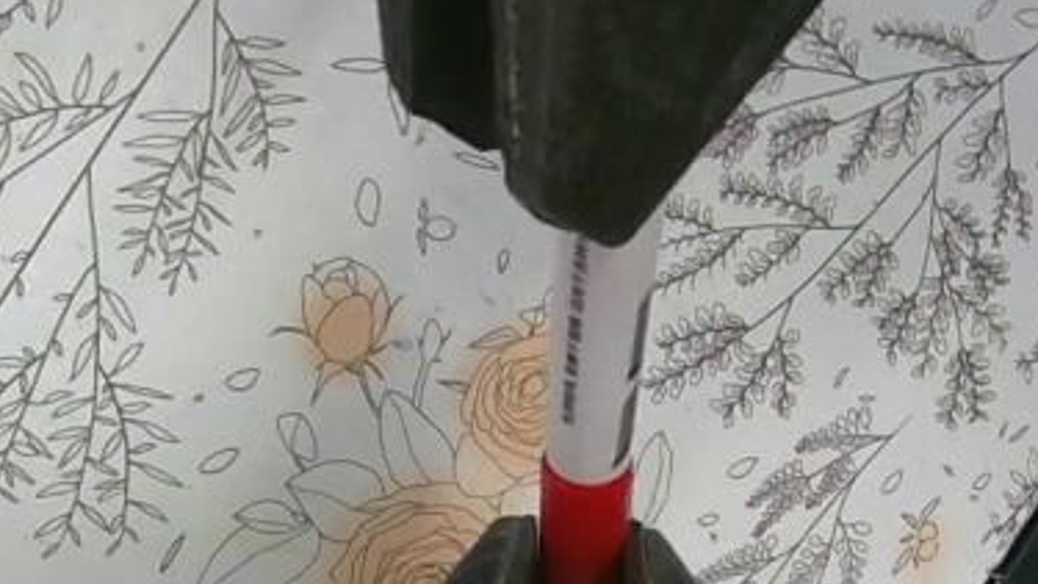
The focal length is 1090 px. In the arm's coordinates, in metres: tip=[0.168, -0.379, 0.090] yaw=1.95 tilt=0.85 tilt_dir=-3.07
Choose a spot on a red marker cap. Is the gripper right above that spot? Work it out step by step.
Red marker cap: pixel (585, 518)
Where the gripper would land: (473, 484)
Gap right in the picture: about -0.006 m, after correcting for the viewing angle (in raw pixels, the point is right of the landing spot)
Gap up in the picture: about 0.008 m, after correcting for the viewing angle (in raw pixels, the point is below the landing spot)
Picture right, in the arm's axes = (cos(yaw), sin(yaw)) = (cos(1.95), sin(1.95)) = (-0.370, 0.929)
Picture up, in the arm's axes = (-sin(yaw), cos(yaw)) = (-0.929, -0.370)
Move = gap right * picture right + gap up * picture up = -0.006 * (-0.370, 0.929) + 0.008 * (-0.929, -0.370) = (-0.005, -0.009) m
New position = tip + move = (0.168, -0.379) + (-0.005, -0.009) = (0.163, -0.388) m
Distance to move = sqrt((-0.005)^2 + (-0.009)^2) = 0.010 m
Lined up (within 0.02 m)? 0.010 < 0.02, so yes
